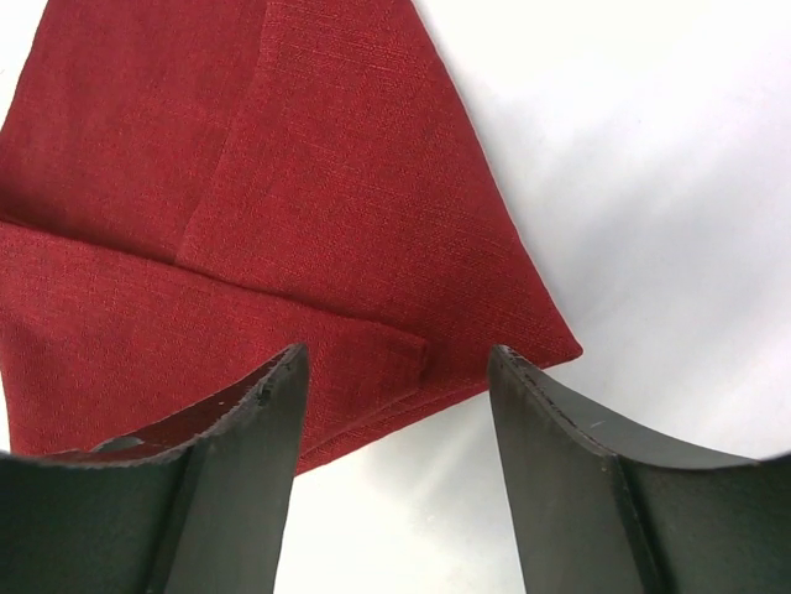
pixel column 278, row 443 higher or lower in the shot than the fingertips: Lower.
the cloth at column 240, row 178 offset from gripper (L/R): Left by 7.1 cm.
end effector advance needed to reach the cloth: 9.8 cm.
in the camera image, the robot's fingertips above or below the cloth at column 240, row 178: Below.
